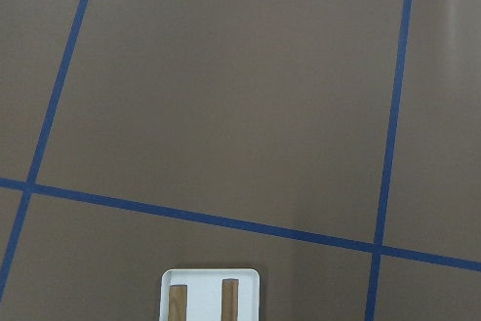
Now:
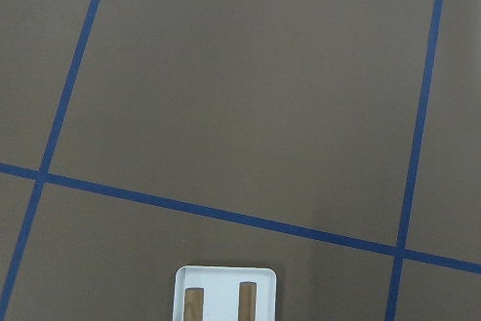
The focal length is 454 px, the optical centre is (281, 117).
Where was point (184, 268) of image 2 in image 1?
[170, 271]
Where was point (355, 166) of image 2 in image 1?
[332, 167]
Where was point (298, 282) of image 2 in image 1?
[280, 281]
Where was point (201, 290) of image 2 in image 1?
[185, 286]
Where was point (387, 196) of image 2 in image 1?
[364, 195]
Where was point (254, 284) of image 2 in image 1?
[236, 280]
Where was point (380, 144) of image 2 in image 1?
[355, 146]
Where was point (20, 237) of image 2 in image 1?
[9, 247]
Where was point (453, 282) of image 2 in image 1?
[429, 276]
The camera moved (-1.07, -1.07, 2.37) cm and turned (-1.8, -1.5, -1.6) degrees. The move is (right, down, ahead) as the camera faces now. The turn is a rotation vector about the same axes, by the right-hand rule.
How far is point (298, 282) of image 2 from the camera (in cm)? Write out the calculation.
Same point in image 1: (280, 281)
Lens distortion: small
With the camera's turn undone = (280, 281) rotated by (1.8, 1.5, 1.6) degrees = (288, 265)
Shift in y = 265 − 282 = -17 px
Pixels from centre = 265 − 117 = 148 px
Depth = (focal length × move down − pixels from centre × move ahead) / shift = (454 × (-1.07) − 148 × 2.37) / (-17) = (-485.78 − 350.76) / (-17) = -836.54 / (-17) = 49.2 cm
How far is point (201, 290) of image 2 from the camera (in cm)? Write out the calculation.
Same point in image 1: (185, 286)
Lens distortion: small
With the camera's turn undone = (185, 286) rotated by (1.8, 1.5, 1.6) degrees = (194, 267)
Shift in y = 267 − 290 = -23 px
Pixels from centre = 267 − 117 = 150 px
Depth = (focal length × move down − pixels from centre × move ahead) / shift = (454 × (-1.07) − 150 × 2.37) / (-23) = (-485.78 − 355.5) / (-23) = -841.28 / (-23) = 36.6 cm
